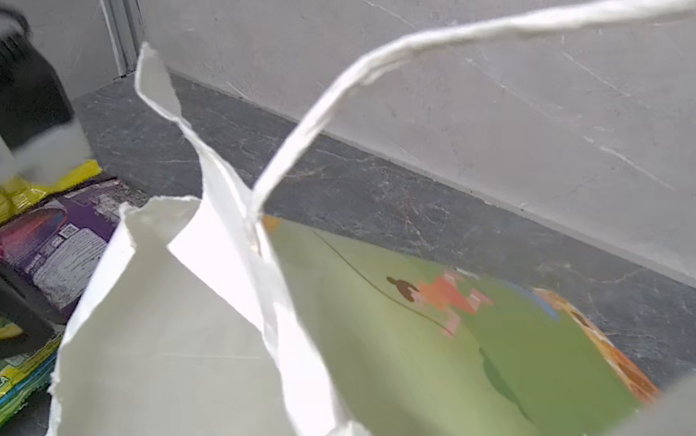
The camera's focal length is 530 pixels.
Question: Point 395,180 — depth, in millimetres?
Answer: The camera is 586 mm from point 395,180.

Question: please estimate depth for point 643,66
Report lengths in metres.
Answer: Roughly 0.449 m.

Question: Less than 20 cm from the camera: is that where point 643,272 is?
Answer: Nope

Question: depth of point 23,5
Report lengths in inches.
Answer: 28.7 in from the camera.

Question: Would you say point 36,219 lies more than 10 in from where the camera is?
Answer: Yep

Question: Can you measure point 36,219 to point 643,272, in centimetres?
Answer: Looks like 53.8 cm.

